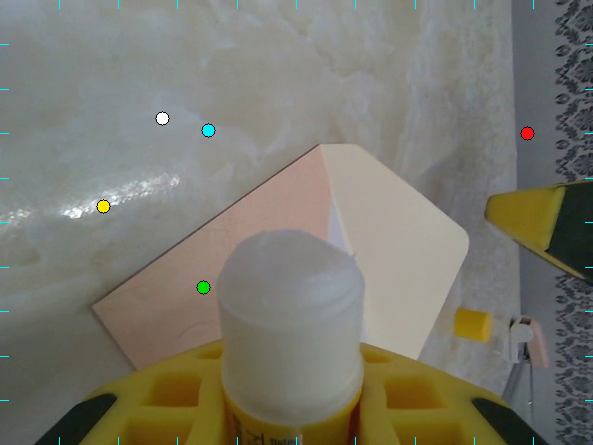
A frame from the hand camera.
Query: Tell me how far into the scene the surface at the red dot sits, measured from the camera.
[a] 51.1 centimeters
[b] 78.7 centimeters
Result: [a] 51.1 centimeters
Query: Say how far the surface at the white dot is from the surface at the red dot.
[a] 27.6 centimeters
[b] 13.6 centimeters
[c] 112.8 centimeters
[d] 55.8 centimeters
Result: [d] 55.8 centimeters
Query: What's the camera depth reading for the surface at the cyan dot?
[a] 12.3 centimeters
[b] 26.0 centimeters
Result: [a] 12.3 centimeters
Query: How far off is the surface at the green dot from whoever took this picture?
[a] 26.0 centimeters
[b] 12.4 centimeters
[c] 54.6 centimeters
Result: [b] 12.4 centimeters
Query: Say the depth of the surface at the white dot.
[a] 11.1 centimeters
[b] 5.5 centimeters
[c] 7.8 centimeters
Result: [a] 11.1 centimeters
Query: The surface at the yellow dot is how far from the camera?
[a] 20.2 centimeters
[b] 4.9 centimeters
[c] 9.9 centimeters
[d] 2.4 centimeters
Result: [c] 9.9 centimeters
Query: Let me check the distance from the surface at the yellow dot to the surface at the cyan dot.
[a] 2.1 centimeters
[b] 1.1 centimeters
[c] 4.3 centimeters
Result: [c] 4.3 centimeters
